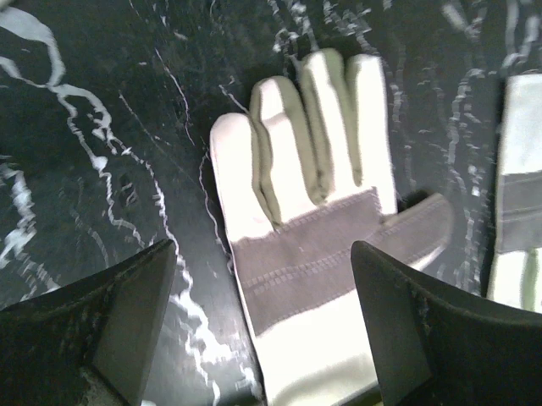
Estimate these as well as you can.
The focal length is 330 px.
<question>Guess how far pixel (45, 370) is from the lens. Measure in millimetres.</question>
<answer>I'd estimate 64 millimetres.</answer>
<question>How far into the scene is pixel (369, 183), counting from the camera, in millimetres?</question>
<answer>About 241 millimetres.</answer>
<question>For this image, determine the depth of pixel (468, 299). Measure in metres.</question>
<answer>Its depth is about 0.083 metres.</answer>
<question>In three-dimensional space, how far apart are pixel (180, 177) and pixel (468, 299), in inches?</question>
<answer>They're about 6.2 inches apart.</answer>
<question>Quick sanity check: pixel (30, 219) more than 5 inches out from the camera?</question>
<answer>Yes.</answer>
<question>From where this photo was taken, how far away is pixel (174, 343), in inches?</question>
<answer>It's roughly 8.5 inches from the lens.</answer>
